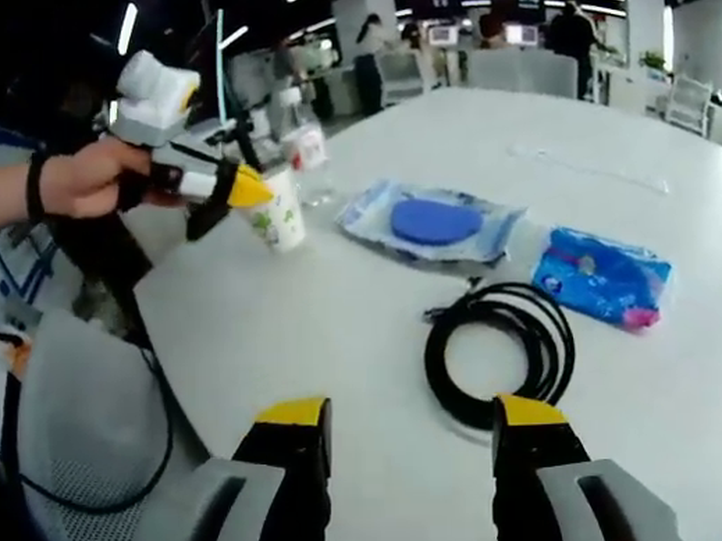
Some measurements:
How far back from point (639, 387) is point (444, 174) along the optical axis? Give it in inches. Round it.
11
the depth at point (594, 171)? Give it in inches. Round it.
13
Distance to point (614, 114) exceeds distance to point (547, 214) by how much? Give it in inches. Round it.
9
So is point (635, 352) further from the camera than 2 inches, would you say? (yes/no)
yes
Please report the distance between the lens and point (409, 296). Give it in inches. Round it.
10
